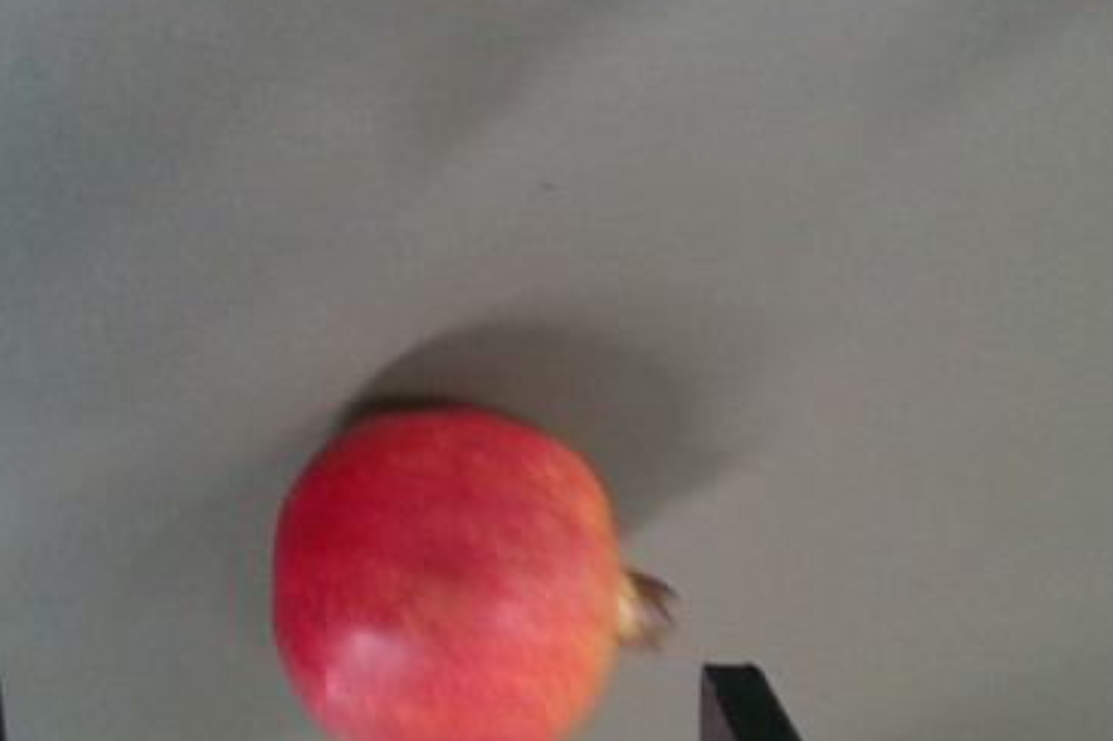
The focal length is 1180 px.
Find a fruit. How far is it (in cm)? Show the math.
Pixel: (449, 593)
Opposite edges: (315, 721), (580, 455)
Apparent size = sqrt((580 - 315)**2 + (721 - 455)**2) = 375 px
True size ~ 7.8 cm
Depth = focal length * true size / apparent size = 1180 * 7.8 / 375 = 24.5 cm
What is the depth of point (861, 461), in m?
0.296
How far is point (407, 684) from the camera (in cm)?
22.5
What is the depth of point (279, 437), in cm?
27.8
